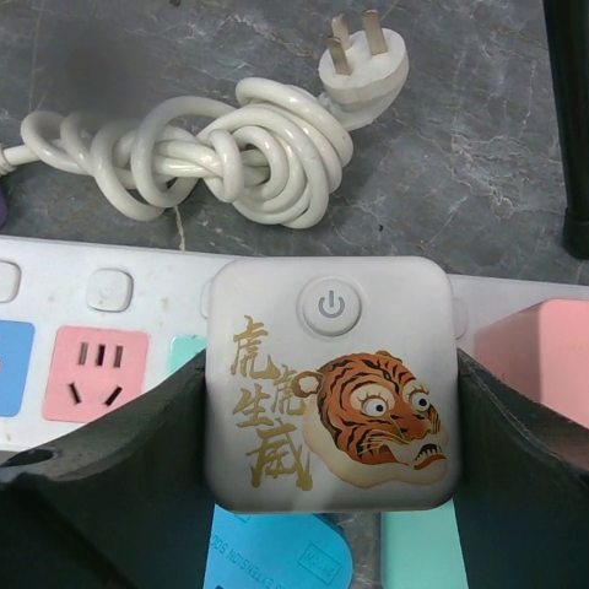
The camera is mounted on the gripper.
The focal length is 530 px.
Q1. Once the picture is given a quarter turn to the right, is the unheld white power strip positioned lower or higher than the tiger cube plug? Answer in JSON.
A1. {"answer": "higher"}

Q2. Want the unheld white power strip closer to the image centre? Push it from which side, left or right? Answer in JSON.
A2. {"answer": "left"}

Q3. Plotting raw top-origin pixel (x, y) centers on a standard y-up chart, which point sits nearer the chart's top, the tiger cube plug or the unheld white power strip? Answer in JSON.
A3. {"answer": "the tiger cube plug"}

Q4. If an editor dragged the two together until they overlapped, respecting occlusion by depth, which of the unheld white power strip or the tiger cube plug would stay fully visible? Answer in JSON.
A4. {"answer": "the tiger cube plug"}

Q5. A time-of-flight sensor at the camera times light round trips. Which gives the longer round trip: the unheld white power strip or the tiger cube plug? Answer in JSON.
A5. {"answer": "the unheld white power strip"}

